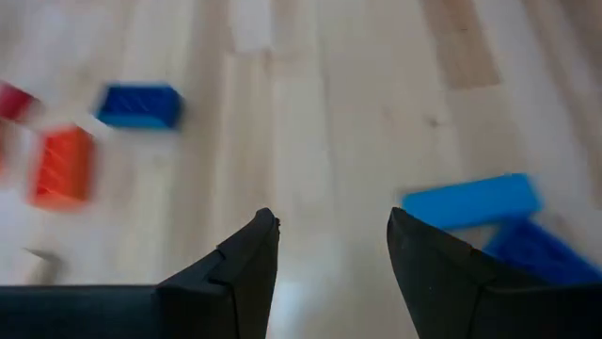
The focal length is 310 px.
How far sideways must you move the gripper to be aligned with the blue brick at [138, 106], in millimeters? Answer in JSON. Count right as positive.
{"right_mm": -147}
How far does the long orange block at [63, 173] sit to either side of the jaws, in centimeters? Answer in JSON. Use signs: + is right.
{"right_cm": -19.8}
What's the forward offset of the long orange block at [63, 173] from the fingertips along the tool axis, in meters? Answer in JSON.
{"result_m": 0.124}
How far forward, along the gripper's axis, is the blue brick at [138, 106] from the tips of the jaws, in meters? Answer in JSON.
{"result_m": 0.157}
